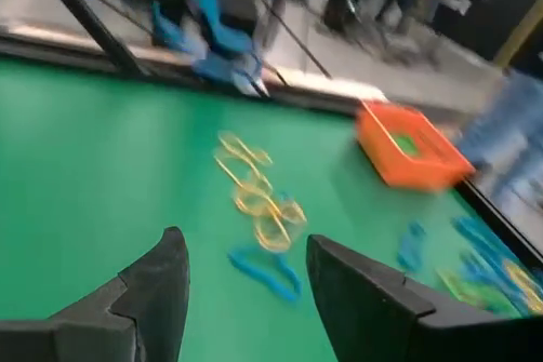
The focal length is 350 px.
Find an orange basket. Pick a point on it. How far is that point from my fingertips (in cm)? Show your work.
Where the fingertips would meet: pixel (255, 245), depth ≈ 10.9 cm
Orange basket: pixel (431, 169), depth ≈ 46.0 cm
Forward = object depth - fingertip depth = 46.0 - 10.9 = 35.1 cm
Right of the fingertips ≈ 26.5 cm
Down from the fingertips ≈ -4.1 cm
Total distance = √(forward² + right² + down²) = √(35.1² + 26.5² + (-4.1)²) = 44.2 cm
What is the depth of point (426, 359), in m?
0.057
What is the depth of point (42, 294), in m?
0.255
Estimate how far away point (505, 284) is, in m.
0.381
